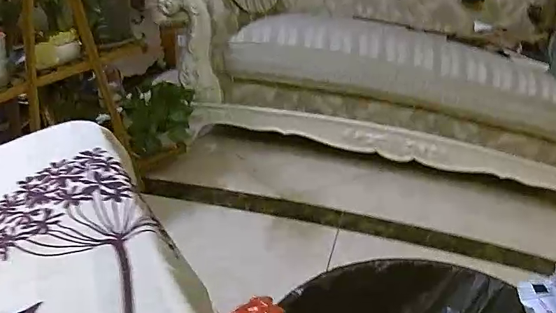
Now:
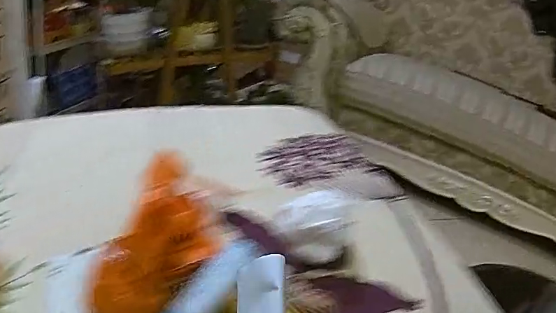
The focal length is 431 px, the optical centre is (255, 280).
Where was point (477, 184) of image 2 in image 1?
[396, 132]
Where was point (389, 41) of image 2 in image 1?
[280, 2]
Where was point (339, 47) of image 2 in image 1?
[217, 20]
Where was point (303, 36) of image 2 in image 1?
[180, 17]
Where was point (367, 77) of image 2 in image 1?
[253, 45]
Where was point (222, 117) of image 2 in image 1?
out of view
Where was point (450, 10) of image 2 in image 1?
out of view
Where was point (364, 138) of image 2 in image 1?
[262, 111]
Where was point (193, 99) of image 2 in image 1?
[72, 114]
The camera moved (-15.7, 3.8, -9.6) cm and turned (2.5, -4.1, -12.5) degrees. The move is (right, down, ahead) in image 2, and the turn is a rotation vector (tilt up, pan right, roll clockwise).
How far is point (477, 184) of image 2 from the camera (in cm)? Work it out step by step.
Same point in image 1: (396, 132)
Lens distortion: too large to triangulate
Depth: about 143.6 cm
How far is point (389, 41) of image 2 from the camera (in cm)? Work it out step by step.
Same point in image 1: (280, 2)
Lens distortion: too large to triangulate
Depth: about 179.7 cm
